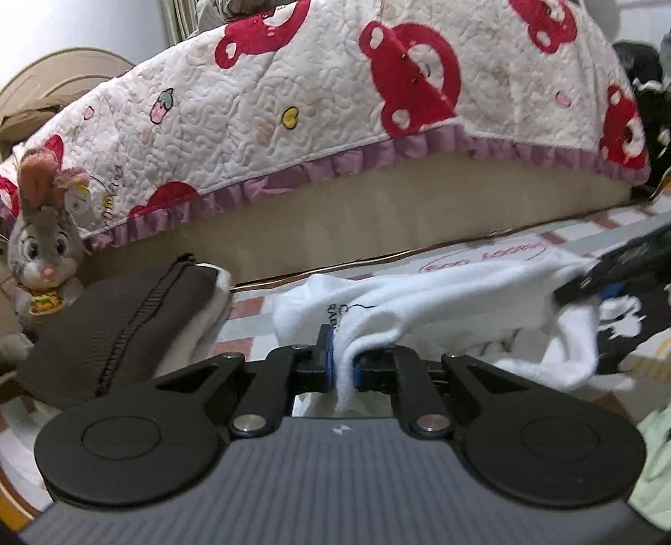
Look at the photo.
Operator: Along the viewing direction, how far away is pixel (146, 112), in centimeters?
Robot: roughly 51.3 centimeters
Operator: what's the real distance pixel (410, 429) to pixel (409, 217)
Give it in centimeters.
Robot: roughly 57.5 centimeters
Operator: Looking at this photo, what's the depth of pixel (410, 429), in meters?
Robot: roughly 0.060 meters
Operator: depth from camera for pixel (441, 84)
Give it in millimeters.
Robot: roughly 498 millimeters
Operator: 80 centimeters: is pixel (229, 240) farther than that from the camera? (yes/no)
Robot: no
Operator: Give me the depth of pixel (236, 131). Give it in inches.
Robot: roughly 20.5 inches
